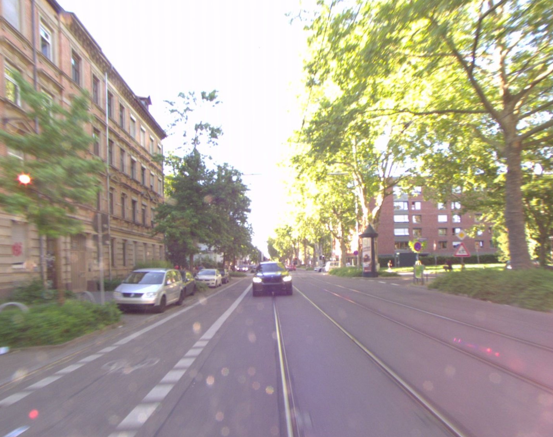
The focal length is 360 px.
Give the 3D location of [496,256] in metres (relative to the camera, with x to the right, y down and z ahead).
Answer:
(44.29, 7.91, 72.57)

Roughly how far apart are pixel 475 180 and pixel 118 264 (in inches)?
1089

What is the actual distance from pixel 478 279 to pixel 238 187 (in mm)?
14648

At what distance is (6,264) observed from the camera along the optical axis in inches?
556

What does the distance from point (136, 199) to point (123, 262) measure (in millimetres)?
5803

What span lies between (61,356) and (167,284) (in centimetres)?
646

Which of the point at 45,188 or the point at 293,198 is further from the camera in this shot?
the point at 293,198

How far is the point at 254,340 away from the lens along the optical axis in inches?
296

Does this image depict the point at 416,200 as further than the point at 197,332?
Yes

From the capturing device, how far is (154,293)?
12.3 m

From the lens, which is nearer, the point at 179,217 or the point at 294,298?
the point at 294,298

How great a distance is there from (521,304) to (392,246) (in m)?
70.9

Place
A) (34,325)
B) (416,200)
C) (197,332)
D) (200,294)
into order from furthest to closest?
(416,200), (200,294), (197,332), (34,325)

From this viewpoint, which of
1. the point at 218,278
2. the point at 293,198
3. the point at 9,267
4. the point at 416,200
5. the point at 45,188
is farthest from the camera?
the point at 416,200

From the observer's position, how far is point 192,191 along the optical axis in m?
23.3

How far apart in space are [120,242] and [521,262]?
23778mm

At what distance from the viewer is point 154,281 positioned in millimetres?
15078

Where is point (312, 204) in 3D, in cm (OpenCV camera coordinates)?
(411, -145, 4278)

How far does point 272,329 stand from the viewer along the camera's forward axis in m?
8.74

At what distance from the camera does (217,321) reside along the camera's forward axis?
10492mm

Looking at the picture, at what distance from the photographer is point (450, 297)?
15.1m

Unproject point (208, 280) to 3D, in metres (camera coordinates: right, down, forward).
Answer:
(-5.16, 4.69, 26.23)

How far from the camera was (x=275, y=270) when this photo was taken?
1854cm
